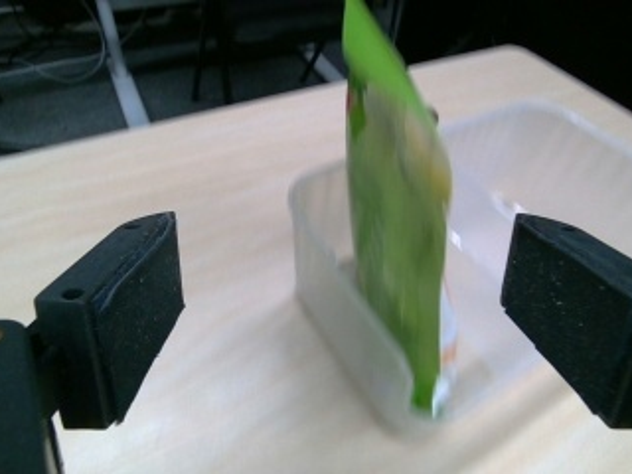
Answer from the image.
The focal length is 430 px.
The range from the camera to point [52, 22] is 66 inches.
Along the optical axis, point [597, 145] is offset behind point [303, 441] by 3 inches.
The z-distance from the camera to point [311, 121] is 17 inches.
Of point [178, 111] and point [569, 427], the camera is farther from point [178, 111].
